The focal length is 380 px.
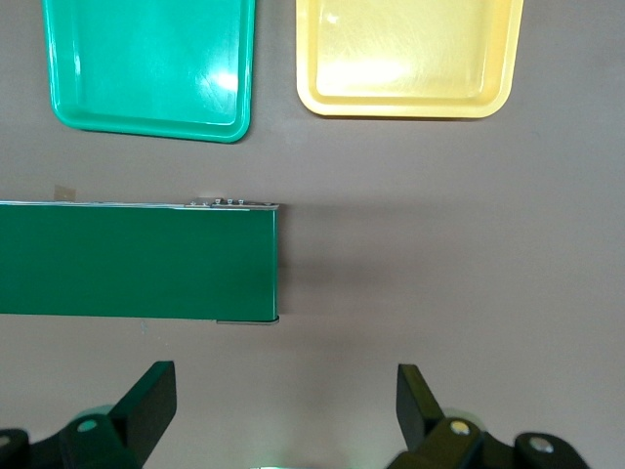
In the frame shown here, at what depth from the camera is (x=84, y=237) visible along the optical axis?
472 mm

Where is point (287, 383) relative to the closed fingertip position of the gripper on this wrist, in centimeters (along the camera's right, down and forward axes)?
(-3.3, 17.6, 44.0)

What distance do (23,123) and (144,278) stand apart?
0.27 m

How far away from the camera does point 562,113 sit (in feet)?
1.63

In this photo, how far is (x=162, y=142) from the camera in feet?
1.67

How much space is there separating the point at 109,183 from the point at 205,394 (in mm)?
359

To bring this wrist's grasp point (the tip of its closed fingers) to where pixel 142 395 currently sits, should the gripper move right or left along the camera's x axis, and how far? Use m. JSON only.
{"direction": "left", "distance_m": 0.046}

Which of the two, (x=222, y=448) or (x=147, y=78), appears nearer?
(x=147, y=78)

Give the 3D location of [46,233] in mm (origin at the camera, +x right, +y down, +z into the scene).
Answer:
(-338, -4, 470)

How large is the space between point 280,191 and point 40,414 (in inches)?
21.84

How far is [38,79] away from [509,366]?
79.2 cm

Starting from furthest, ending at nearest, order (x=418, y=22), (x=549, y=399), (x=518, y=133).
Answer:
(x=549, y=399)
(x=518, y=133)
(x=418, y=22)

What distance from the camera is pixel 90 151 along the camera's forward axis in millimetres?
514

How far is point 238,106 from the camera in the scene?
1.606 ft

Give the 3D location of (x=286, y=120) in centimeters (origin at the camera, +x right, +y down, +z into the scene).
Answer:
(-3.8, -15.3, 50.1)

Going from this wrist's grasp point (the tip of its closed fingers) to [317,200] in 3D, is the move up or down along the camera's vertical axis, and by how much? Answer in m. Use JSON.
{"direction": "up", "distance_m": 0.109}

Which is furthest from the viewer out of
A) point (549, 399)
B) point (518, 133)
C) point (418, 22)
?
point (549, 399)

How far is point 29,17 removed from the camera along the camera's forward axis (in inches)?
18.61

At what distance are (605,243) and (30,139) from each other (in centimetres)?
82.0

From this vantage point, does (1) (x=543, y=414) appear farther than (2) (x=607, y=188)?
Yes

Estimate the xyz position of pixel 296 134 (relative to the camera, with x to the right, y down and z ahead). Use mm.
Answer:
(-25, -136, 506)

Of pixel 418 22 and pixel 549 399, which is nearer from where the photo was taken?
pixel 418 22

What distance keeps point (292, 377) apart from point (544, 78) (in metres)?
0.56

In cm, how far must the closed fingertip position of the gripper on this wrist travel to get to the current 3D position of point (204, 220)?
33.7

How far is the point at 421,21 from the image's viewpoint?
1.534 ft

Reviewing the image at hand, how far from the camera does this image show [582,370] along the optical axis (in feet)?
1.94

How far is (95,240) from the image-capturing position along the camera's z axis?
0.47 m
